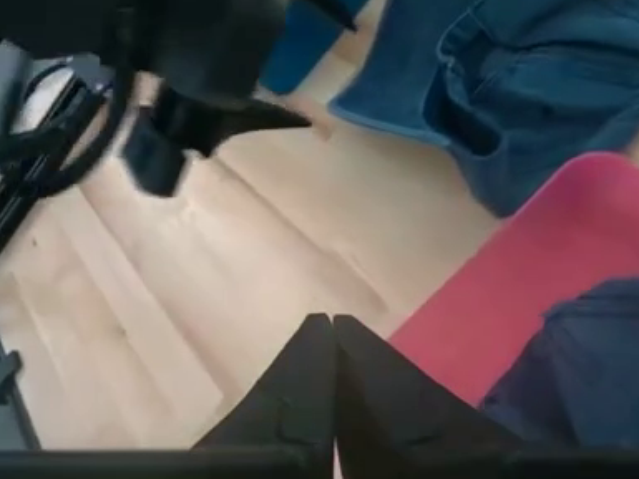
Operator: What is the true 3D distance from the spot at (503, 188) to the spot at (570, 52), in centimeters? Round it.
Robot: Roughly 11 cm in a straight line.
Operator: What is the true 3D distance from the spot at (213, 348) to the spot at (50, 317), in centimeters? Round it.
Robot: Roughly 25 cm in a straight line.
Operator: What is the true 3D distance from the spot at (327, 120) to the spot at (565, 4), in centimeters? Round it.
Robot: Roughly 19 cm in a straight line.
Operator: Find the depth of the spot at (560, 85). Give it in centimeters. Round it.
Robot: The spot at (560, 85) sits about 35 cm away.
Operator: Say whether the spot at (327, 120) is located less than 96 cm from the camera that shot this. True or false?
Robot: true
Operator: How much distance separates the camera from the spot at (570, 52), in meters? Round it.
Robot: Around 0.36 m.
